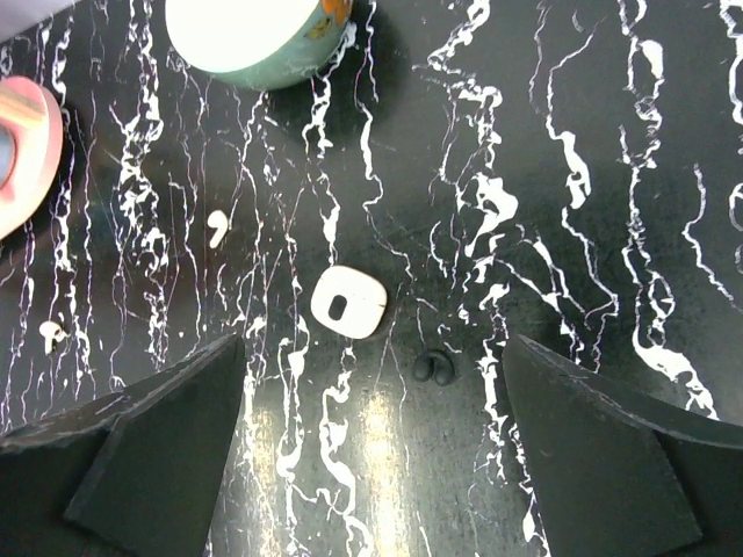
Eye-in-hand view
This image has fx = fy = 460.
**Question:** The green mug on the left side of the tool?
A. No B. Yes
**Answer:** B.

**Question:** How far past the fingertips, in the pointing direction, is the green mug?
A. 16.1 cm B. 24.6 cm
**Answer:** B.

